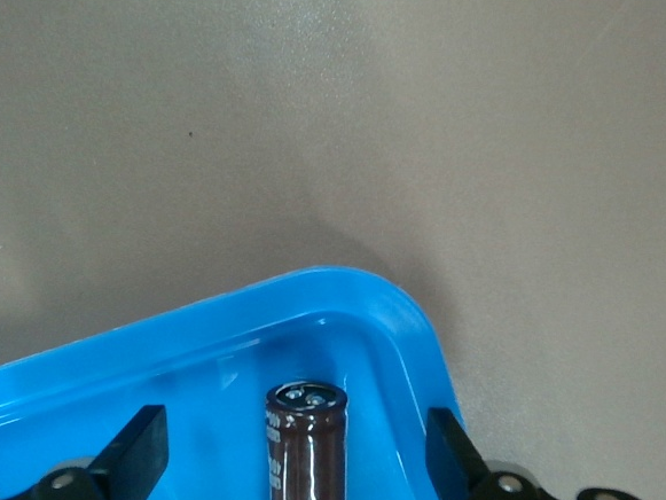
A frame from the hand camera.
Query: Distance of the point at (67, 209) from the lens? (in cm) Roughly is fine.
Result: Depth: 17 centimetres.
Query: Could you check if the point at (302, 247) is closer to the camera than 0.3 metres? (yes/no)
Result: Yes.
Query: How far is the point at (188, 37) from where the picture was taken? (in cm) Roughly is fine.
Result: 17 centimetres from the camera.
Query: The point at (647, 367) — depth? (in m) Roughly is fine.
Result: The point at (647, 367) sits about 0.17 metres away.
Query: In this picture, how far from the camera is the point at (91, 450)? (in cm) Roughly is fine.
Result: 17 centimetres.
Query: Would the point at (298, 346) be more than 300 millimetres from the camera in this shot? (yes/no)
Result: No.
